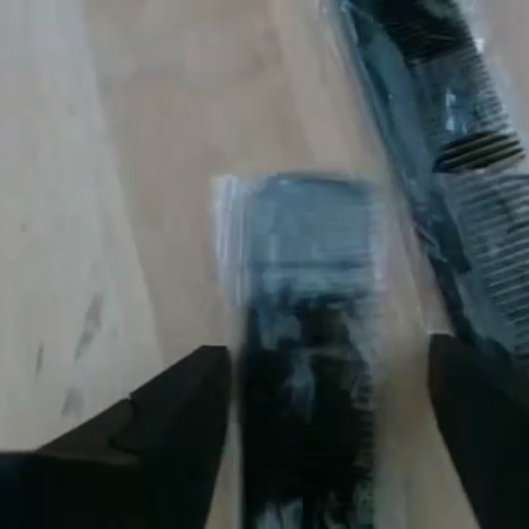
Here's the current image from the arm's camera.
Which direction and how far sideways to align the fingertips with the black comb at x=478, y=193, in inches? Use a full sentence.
Measured left/right from the fingertips, the black comb at x=478, y=193 sits 1.3 inches to the right.
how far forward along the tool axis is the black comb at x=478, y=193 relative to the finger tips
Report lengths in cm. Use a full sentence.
The gripper's remaining advance to be level with the black comb at x=478, y=193 is 0.8 centimeters.
